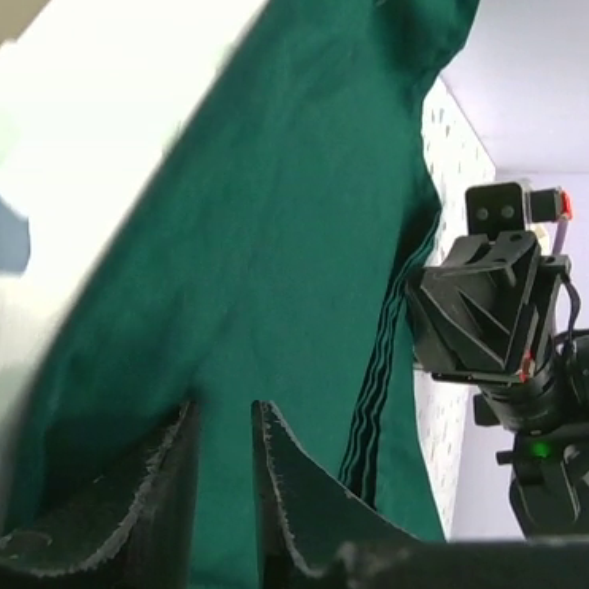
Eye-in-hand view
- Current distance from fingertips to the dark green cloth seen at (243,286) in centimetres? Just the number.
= 3.4
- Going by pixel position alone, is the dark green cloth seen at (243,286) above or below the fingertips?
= above
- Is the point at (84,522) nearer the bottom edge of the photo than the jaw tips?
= yes
